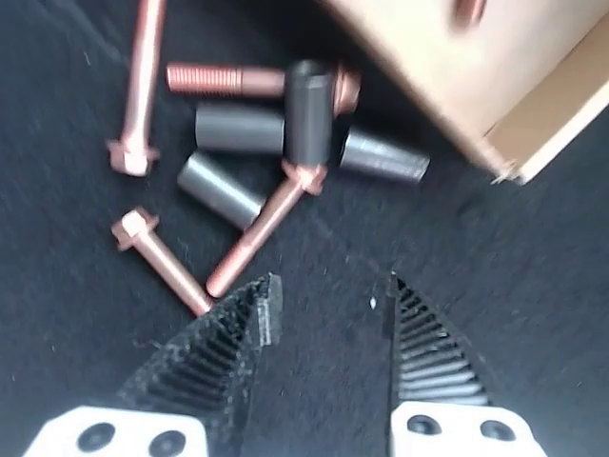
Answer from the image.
(1) From the camera, how far is the box at pixel 496,76, in cm?
Solution: 17.4
(2) From the camera, how far is the bolts at pixel 254,228, in cm?
Solution: 17.8
(3) From the camera, how far is the spot at pixel 363,345, in cm?
Solution: 20.7
(4) From the camera, how far is the spot at pixel 406,149, in cm?
Solution: 17.2
(5) From the camera, how far is the spot at pixel 351,249, in cm?
Solution: 19.4
(6) From the camera, how far is the spot at pixel 221,286, in cm?
Solution: 18.7
